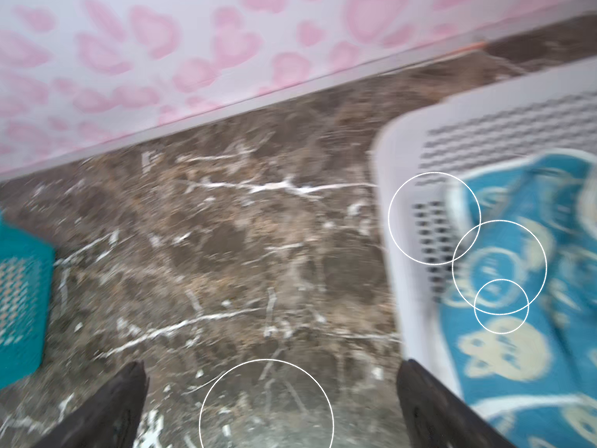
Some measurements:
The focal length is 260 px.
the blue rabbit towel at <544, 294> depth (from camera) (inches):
9.9
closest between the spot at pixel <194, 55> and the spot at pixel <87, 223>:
spot at pixel <194, 55>
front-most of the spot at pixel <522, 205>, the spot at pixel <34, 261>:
spot at pixel <522, 205>
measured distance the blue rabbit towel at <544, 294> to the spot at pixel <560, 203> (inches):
3.2
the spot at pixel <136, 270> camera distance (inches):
14.9
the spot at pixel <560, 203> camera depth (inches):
10.6
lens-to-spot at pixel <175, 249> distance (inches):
14.7
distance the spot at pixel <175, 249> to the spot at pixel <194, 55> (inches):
10.1
